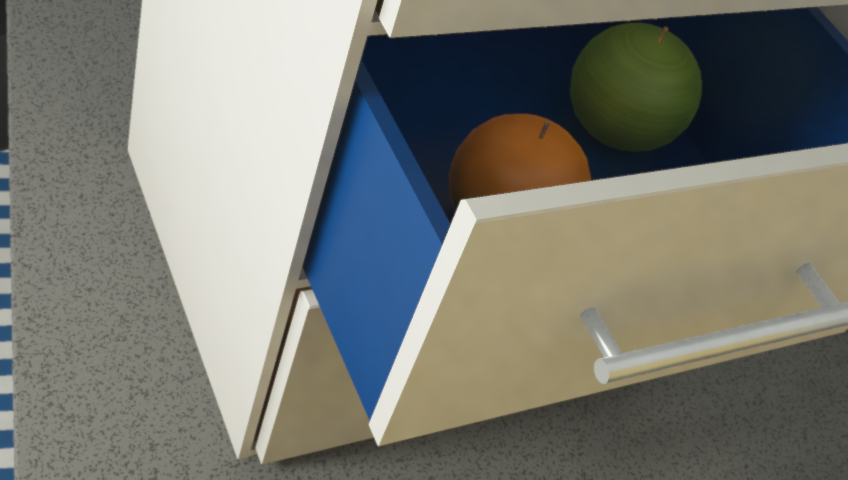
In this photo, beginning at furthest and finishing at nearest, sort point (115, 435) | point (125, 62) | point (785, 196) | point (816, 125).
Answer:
point (125, 62) > point (115, 435) > point (816, 125) > point (785, 196)

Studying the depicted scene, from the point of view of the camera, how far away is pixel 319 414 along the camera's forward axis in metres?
0.685

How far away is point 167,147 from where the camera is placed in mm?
756

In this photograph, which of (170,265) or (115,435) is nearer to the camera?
(115,435)

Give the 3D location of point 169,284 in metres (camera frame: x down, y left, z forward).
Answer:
(0.030, 0.173, 0.787)

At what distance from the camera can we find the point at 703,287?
1.785ft

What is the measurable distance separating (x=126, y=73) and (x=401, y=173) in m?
0.501

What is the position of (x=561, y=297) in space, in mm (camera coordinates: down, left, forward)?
(25, -59, 495)

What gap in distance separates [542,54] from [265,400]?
0.290 metres

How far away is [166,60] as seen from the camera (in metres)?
0.728

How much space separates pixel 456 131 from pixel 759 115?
0.181m

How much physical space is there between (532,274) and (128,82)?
534mm

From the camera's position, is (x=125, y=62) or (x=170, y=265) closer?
(x=170, y=265)

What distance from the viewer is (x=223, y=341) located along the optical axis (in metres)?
0.704

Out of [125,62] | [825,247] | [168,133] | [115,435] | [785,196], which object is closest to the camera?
[785,196]

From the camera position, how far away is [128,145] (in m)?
0.855

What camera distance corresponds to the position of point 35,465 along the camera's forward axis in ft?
2.219

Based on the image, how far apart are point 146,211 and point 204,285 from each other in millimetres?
127

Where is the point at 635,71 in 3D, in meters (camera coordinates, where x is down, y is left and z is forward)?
(-0.098, -0.122, 0.669)

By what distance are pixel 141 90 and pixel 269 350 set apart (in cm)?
25.7

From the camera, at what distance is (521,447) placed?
2.538ft

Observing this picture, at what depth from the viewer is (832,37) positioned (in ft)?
2.071

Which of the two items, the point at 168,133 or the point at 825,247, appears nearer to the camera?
the point at 825,247
